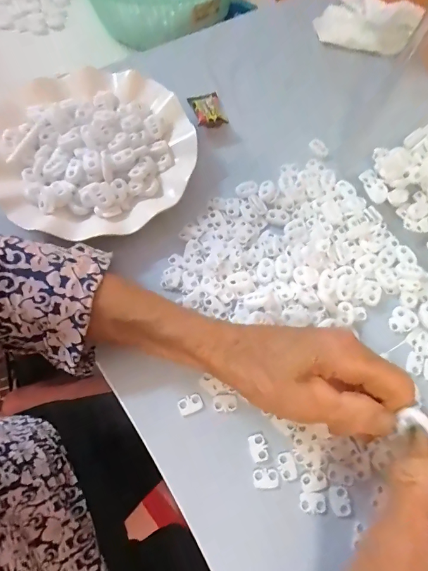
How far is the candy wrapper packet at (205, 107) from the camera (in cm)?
38.5
